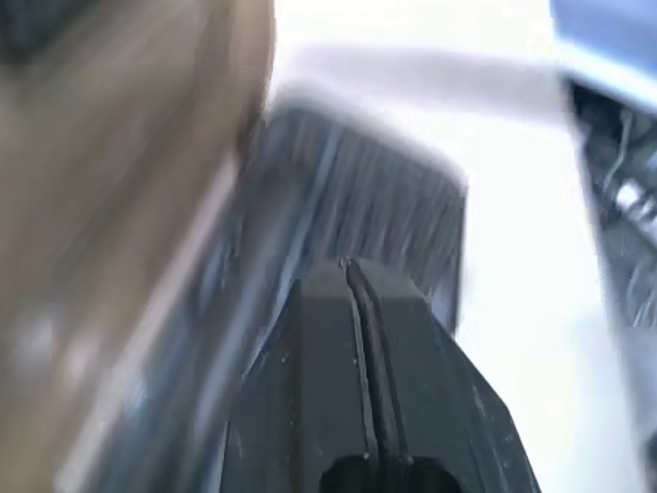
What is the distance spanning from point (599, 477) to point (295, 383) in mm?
163

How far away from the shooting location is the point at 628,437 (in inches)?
7.96

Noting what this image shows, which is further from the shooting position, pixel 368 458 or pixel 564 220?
pixel 564 220

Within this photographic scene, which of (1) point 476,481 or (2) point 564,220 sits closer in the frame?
(1) point 476,481

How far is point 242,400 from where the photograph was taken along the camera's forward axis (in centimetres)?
6.8

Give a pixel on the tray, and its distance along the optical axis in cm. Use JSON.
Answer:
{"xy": [392, 195], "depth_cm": 21.7}

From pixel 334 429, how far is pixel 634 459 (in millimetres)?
178

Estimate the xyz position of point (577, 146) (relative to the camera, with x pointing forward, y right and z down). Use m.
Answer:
(0.303, 0.125, -0.051)

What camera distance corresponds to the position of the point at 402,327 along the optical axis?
0.240ft

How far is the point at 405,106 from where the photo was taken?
0.887 ft

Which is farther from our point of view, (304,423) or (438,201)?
(438,201)

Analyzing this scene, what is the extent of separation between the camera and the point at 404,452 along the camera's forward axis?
0.191 feet

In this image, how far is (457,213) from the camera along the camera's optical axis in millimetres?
229

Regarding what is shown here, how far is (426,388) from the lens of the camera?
0.066m

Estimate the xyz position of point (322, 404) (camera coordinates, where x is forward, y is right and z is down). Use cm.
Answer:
(6.2, -0.1, 1.7)

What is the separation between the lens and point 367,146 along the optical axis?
230 millimetres
